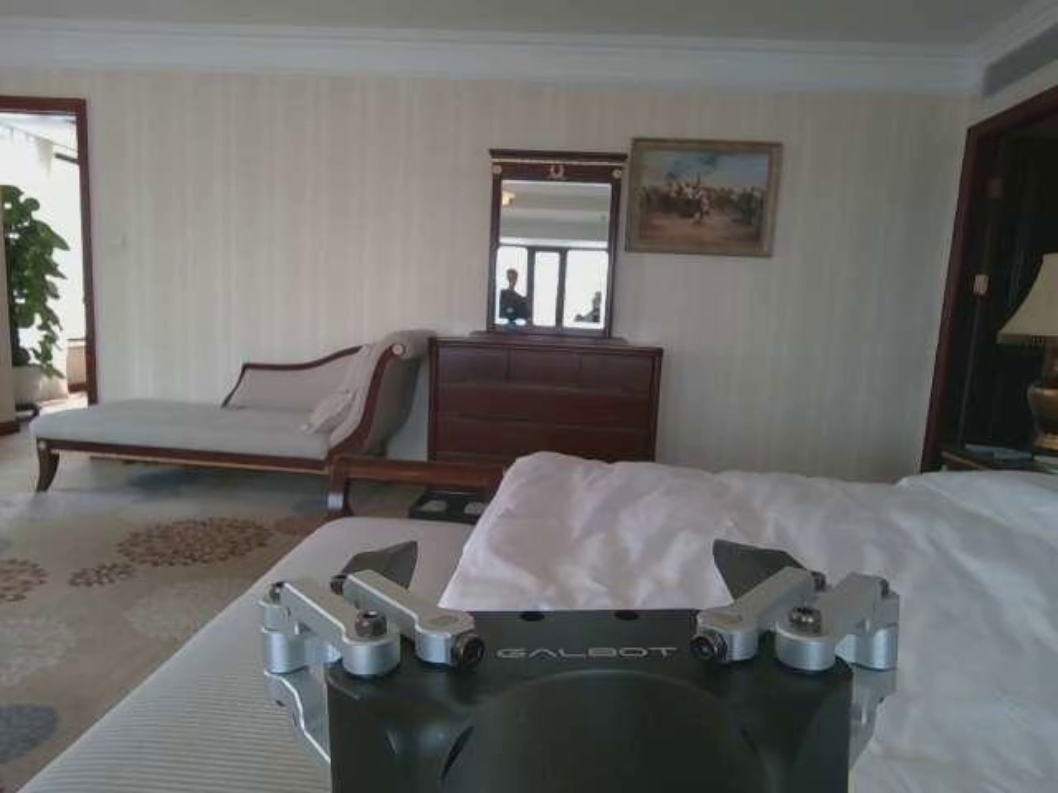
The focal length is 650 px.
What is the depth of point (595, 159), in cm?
344.8
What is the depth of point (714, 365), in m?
3.65
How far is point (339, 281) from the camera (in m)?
3.67
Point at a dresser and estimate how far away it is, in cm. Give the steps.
Location: (513, 395)
Edge pixels: (429, 396), (657, 400)
Size in the image = sqrt((657 - 429)^2 + (400 - 396)^2) = 228 px
Physical size: about 112.7 cm
Depth = focal length * physical size / size in the image = 650 * 112.7 / 228 = 321.3 cm
